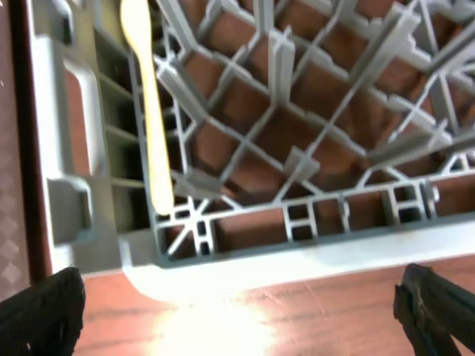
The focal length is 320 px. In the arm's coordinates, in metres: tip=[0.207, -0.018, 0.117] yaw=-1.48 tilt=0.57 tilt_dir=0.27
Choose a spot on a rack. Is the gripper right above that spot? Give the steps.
Rack: at (318, 212)
Spot straight below the gripper: (254, 255)
Offset right in the picture ≈ 0.042 m
Offset up in the picture ≈ 0.027 m
Picture right, in the arm's axes = (cos(yaw), sin(yaw)) = (cos(-1.48), sin(-1.48)) = (0.091, -0.996)
Picture up, in the arm's axes = (-sin(yaw), cos(yaw)) = (0.996, 0.091)
Move = offset right * picture right + offset up * picture up = 0.042 * (0.091, -0.996) + 0.027 * (0.996, 0.091) = (0.031, -0.039) m
New position = tip + move = (0.207, -0.018) + (0.031, -0.039) = (0.238, -0.057) m
Distance to move = sqrt(0.031^2 + (-0.039)^2) = 0.050 m
Lined up (within 0.02 m)? 0.050 >= 0.02, so no
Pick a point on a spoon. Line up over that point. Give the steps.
Spoon: at (147, 99)
Spot straight below the gripper: (254, 255)
Offset right in the picture ≈ -0.069 m
Offset up in the picture ≈ 0.100 m
Picture right, in the arm's axes = (cos(yaw), sin(yaw)) = (cos(-1.48), sin(-1.48)) = (0.091, -0.996)
Picture up, in the arm's axes = (-sin(yaw), cos(yaw)) = (0.996, 0.091)
Move = offset right * picture right + offset up * picture up = -0.069 * (0.091, -0.996) + 0.100 * (0.996, 0.091) = (0.093, 0.078) m
New position = tip + move = (0.207, -0.018) + (0.093, 0.078) = (0.300, 0.060) m
Distance to move = sqrt(0.093^2 + 0.078^2) = 0.121 m
Already lined up (within 0.02 m)? 0.121 >= 0.02, so no
